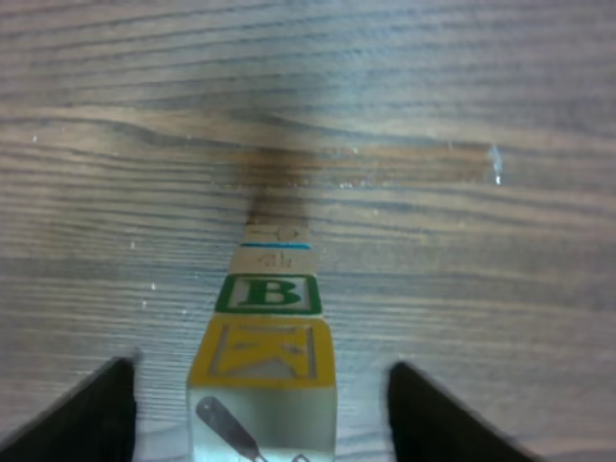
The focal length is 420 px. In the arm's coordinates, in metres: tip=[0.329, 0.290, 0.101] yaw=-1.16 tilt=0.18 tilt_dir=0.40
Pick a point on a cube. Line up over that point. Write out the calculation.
Cube: at (263, 371)
Where the gripper would land: (271, 382)
Gap right in the picture: about -0.002 m
Gap up in the picture: about 0.008 m
Picture right, in the arm's axes = (cos(yaw), sin(yaw)) = (cos(-1.16), sin(-1.16)) = (0.399, -0.917)
Picture up, in the arm's axes = (-sin(yaw), cos(yaw)) = (0.917, 0.399)
Move = gap right * picture right + gap up * picture up = -0.002 * (0.399, -0.917) + 0.008 * (0.917, 0.399) = (0.007, 0.005) m
New position = tip + move = (0.329, 0.290) + (0.007, 0.005) = (0.336, 0.295) m
Distance to move = sqrt(0.007^2 + 0.005^2) = 0.009 m
Lined up already (within 0.02 m)? 0.009 < 0.02, so yes
